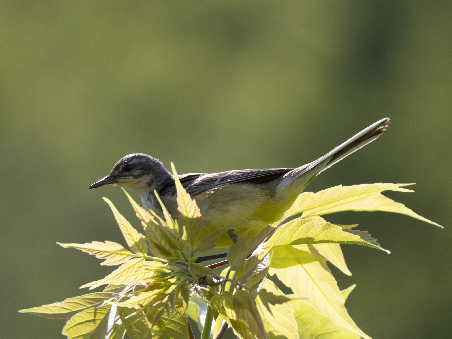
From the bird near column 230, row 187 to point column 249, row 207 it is 2.3 cm.
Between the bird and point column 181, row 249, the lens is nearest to point column 181, row 249.
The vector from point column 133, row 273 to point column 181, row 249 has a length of 1.9 cm.
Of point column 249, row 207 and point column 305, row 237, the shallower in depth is point column 305, row 237.
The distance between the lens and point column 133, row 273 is 22.6 cm.
